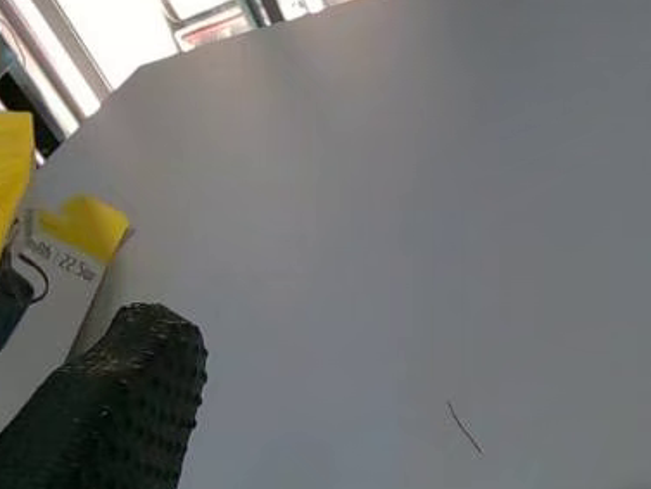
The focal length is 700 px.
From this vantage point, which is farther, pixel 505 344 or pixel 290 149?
pixel 290 149

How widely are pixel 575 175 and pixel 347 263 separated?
10.1cm

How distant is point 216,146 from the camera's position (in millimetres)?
463

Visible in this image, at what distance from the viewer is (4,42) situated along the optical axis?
1251 millimetres

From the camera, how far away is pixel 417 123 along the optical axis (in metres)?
0.37

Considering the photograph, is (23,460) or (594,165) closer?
(23,460)

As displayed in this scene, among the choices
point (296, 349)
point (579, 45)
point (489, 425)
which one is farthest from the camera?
point (579, 45)

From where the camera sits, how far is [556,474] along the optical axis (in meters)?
0.18

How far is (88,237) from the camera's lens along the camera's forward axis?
1.207ft

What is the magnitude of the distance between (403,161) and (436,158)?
1.8cm

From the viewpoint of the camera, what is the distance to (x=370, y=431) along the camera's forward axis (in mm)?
218

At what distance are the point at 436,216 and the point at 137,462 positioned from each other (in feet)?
0.76

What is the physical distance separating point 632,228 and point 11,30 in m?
1.33

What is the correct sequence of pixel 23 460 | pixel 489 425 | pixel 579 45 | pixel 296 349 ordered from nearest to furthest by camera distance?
pixel 23 460
pixel 489 425
pixel 296 349
pixel 579 45

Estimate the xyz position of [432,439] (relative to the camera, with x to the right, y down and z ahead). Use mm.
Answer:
(32, 59, 205)

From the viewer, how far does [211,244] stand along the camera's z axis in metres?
0.36

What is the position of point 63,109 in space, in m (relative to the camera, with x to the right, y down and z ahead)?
(-0.497, -0.255, 1.386)

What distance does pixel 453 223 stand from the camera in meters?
0.29

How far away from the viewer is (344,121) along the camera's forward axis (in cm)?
41.1

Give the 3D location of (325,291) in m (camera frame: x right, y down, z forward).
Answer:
(0.000, 0.019, 0.288)

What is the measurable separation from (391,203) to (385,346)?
0.09 m

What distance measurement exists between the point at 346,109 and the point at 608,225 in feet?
0.69

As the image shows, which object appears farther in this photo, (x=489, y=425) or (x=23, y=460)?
(x=489, y=425)
